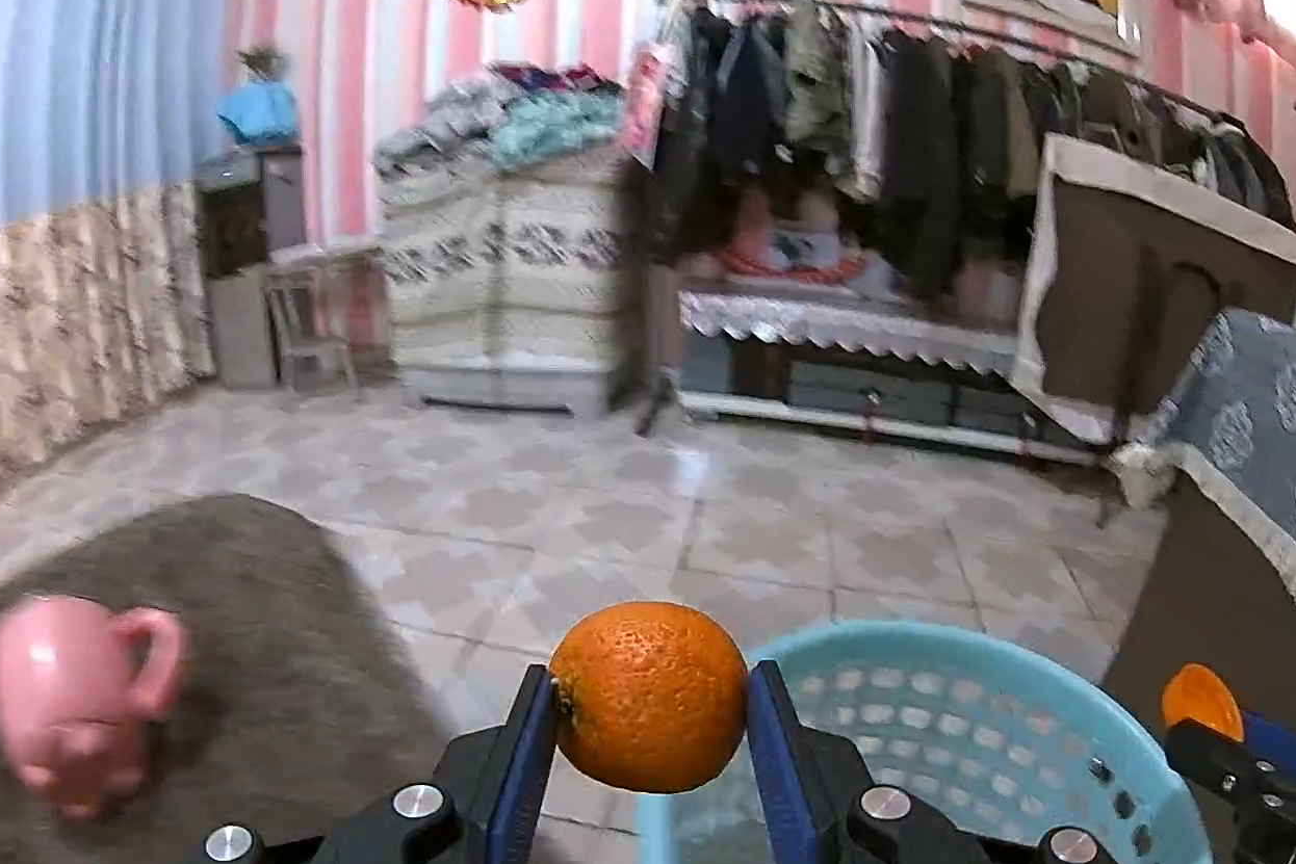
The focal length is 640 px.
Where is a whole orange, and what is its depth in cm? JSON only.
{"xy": [651, 681], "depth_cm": 11.9}
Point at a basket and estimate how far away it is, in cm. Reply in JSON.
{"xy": [992, 733], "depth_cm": 29.8}
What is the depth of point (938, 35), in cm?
130.3
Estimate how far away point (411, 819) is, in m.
0.07
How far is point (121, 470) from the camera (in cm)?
161.1
